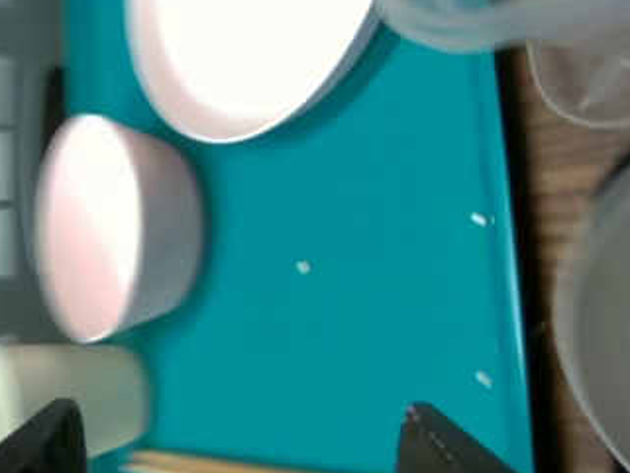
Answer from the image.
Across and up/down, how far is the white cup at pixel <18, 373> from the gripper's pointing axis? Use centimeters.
It's 11.3 centimeters left and 14.4 centimeters down in the gripper's frame.
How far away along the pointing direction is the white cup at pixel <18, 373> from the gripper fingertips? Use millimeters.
Estimated 187 millimeters.
